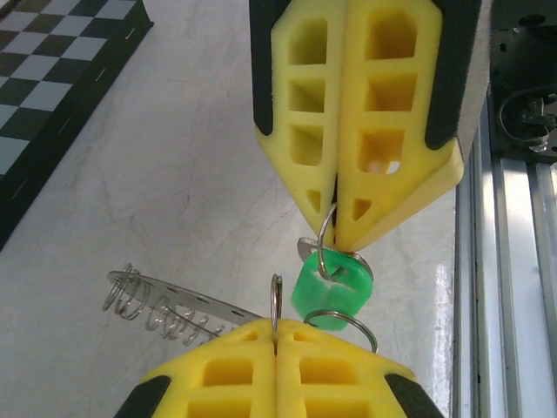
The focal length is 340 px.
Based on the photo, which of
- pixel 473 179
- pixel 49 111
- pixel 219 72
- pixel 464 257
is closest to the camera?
pixel 464 257

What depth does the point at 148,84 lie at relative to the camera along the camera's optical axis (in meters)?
0.409

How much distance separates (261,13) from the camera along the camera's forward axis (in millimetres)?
83

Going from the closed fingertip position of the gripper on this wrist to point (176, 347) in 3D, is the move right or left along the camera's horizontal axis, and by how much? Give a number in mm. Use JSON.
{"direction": "left", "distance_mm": 73}

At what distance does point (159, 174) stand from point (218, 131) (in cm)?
7.7

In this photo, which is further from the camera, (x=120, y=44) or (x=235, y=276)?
(x=120, y=44)

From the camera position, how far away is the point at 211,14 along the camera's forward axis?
0.476 metres

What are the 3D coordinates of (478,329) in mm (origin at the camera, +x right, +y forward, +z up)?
(148, 244, -86)

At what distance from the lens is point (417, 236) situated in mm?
283

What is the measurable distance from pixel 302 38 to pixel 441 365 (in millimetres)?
238

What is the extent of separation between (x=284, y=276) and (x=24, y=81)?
34.8 cm

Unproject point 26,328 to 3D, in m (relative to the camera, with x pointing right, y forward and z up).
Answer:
(-0.196, 0.268, -0.094)

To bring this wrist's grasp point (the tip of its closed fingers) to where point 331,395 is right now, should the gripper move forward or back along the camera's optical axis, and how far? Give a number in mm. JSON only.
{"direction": "back", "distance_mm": 34}

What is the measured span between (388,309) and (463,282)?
0.064 meters

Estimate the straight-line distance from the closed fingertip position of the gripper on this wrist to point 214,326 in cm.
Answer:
18.0

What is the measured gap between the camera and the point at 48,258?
0.982ft

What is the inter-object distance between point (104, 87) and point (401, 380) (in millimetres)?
442

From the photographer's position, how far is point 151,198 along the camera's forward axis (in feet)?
1.060

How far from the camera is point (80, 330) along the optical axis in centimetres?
26.5

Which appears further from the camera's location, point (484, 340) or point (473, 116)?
point (484, 340)

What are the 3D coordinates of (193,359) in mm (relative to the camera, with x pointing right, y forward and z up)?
(-17, 70, -31)

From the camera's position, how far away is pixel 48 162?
340 mm

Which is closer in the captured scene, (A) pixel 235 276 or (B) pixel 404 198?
(B) pixel 404 198

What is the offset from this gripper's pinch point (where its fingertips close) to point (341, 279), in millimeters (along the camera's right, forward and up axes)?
(19, 5, 15)

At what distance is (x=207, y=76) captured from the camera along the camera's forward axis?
0.409m

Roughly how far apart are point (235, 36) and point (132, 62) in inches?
5.37

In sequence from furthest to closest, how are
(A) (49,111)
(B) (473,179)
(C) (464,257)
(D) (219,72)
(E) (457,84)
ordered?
(D) (219,72)
(A) (49,111)
(B) (473,179)
(C) (464,257)
(E) (457,84)
